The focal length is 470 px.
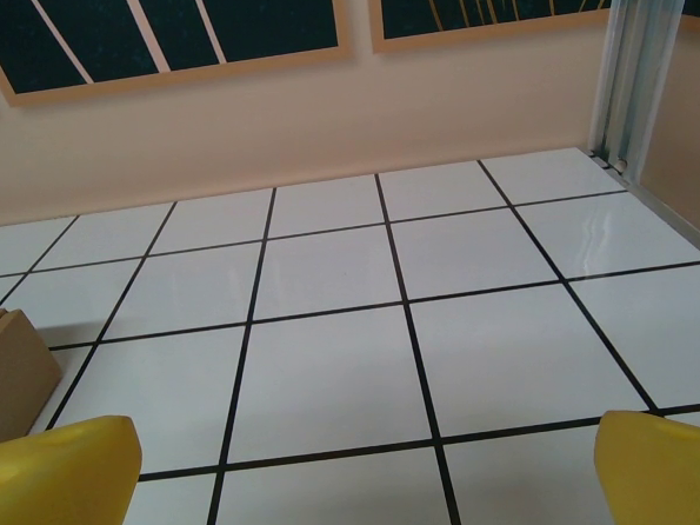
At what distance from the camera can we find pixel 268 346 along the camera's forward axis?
27.5 cm

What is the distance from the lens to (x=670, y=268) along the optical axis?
28.4cm

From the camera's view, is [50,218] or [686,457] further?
[50,218]

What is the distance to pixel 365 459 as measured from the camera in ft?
0.68

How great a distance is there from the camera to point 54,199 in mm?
494

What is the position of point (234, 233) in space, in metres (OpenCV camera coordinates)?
(-0.097, -0.024, 0.392)

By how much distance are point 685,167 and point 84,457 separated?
1.567 ft

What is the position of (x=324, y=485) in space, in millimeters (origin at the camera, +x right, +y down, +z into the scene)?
(-11, 96, 199)

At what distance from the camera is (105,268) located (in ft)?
1.22

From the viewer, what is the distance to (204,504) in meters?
0.20

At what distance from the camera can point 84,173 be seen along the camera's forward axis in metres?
0.48

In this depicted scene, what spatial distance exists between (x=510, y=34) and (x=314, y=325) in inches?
13.19

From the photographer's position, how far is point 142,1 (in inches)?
15.84

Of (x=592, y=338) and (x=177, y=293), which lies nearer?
(x=592, y=338)

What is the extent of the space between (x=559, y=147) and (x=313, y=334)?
0.36 metres

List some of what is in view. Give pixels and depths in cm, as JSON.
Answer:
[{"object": "box", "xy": [8, 374], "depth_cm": 23.5}]

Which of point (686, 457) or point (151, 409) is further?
point (151, 409)

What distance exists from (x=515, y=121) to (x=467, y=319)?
28.6cm
